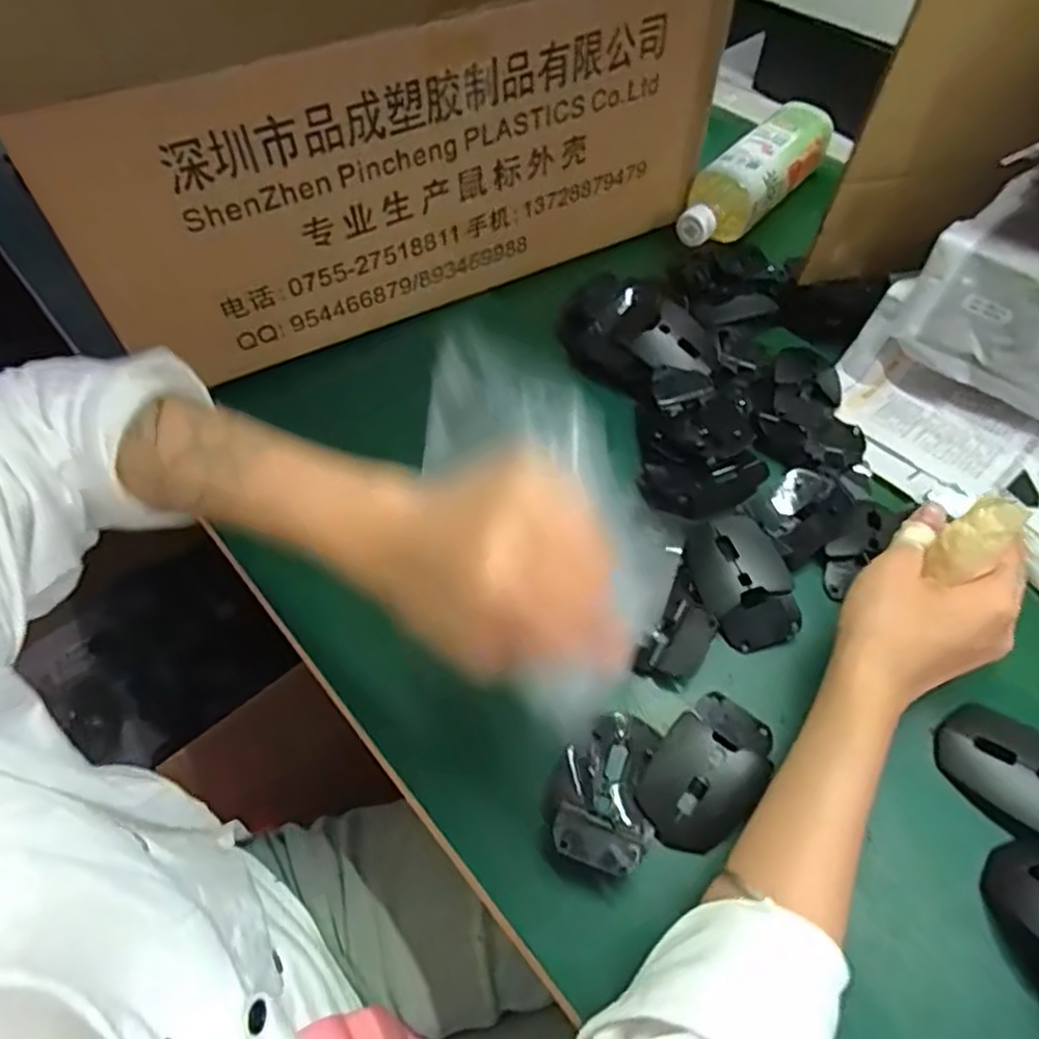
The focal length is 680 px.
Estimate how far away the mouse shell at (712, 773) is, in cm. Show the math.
Opposite edges: (751, 714), (663, 845)
True span ≈ 8.4 cm
Span in the image = √((751 - 663)² + (845 - 714)²) = 158 px
Depth = focal length × true span / span in the image = 680 × 8.4 / 158 = 36.2 cm
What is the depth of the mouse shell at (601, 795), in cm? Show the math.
Opposite edges: (618, 711), (605, 876)
True span ≈ 8.7 cm
Span in the image = √((618 - 605)² + (876 - 711)²) = 166 px
Depth = focal length × true span / span in the image = 680 × 8.7 / 166 = 35.6 cm
